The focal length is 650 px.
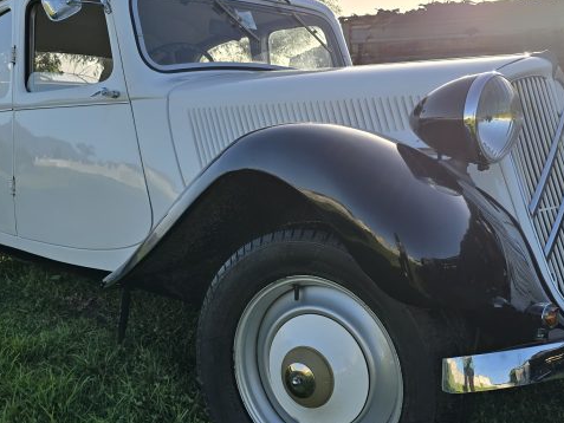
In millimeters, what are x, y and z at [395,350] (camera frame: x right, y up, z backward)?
(288, -352, -1631)

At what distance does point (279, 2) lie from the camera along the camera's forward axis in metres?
3.36

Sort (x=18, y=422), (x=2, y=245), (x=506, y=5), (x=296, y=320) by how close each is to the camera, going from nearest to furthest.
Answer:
1. (x=296, y=320)
2. (x=18, y=422)
3. (x=2, y=245)
4. (x=506, y=5)

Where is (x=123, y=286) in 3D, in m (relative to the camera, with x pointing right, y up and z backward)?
(-0.60, -0.29, -2.51)

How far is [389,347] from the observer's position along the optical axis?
1.70m

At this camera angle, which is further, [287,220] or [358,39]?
[358,39]

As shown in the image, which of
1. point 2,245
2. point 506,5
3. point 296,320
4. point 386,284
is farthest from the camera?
point 506,5

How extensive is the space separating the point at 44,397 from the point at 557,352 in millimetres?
1751

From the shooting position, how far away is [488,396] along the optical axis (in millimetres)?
2341

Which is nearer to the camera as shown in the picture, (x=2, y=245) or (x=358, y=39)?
(x=2, y=245)

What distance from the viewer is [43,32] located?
10.7 feet

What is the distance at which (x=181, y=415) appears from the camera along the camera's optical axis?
2.22 meters

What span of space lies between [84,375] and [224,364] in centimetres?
94

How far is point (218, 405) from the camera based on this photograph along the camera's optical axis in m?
1.96

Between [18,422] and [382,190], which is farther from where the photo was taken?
[18,422]

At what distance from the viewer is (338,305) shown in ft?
5.89

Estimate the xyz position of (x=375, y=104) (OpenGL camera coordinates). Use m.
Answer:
(0.31, 0.35, -2.13)

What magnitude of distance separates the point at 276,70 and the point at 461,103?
1.41 m

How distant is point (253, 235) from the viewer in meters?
2.24

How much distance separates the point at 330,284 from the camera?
1.77m

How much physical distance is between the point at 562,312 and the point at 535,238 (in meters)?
0.23

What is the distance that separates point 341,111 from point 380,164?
53 cm

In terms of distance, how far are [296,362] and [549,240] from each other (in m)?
0.86
